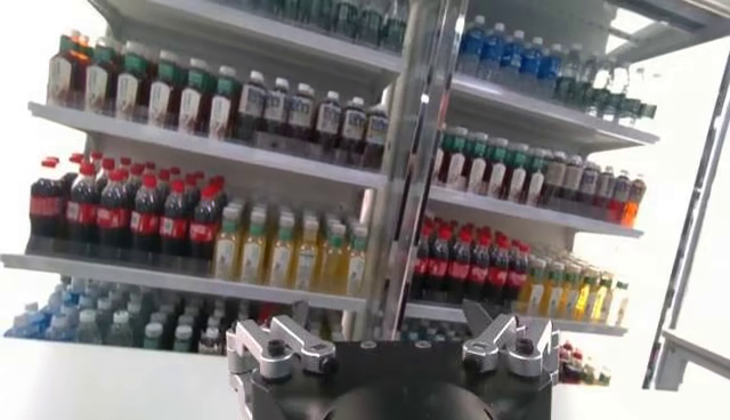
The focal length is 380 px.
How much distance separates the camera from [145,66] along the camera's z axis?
942 mm

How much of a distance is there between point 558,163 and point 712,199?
193.1 cm

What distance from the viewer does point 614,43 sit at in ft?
5.02

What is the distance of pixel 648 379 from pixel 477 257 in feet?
2.41

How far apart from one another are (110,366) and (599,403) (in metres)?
0.70

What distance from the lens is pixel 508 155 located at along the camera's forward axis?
1210mm

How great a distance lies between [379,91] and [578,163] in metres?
0.72

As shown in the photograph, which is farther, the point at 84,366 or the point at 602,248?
the point at 602,248

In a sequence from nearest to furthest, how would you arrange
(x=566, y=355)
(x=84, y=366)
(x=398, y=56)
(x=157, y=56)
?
(x=84, y=366), (x=157, y=56), (x=398, y=56), (x=566, y=355)

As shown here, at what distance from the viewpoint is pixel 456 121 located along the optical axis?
1.41 m

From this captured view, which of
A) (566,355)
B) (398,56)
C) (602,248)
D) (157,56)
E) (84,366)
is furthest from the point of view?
(602,248)

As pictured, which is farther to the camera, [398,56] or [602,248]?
[602,248]

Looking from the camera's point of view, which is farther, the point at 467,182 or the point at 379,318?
the point at 467,182

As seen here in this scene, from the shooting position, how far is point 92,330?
2.992 ft

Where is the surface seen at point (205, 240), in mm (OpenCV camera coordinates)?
(-414, 62, 976)

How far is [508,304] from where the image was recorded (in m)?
1.23

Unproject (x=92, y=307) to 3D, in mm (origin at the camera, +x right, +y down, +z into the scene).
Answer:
(-738, 247, 1011)

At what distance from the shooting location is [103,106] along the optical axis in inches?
36.31

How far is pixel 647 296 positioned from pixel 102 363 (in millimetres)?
1649

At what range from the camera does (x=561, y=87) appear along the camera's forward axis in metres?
1.26

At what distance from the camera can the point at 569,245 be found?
5.447 feet

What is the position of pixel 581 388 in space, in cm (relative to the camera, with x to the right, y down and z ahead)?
(36.4, 29.0, 62.8)

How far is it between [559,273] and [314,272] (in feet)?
2.65
